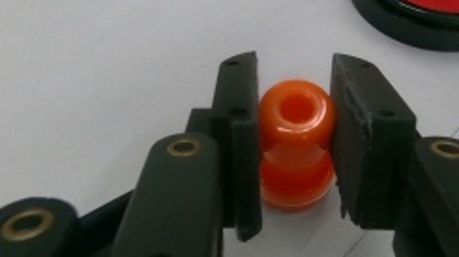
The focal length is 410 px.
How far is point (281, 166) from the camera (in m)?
0.103
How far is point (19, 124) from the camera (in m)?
0.135
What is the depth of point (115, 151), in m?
0.129
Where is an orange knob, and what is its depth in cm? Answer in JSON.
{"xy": [296, 109], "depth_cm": 10.3}
